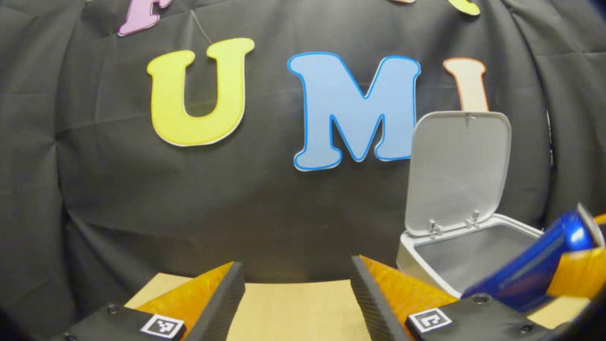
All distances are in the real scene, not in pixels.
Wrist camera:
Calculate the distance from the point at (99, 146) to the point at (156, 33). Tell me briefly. I'd say 48.6cm.
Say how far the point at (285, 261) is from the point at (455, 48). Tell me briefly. Looks like 97.2cm.
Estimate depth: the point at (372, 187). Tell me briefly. Its depth is about 63.2cm.
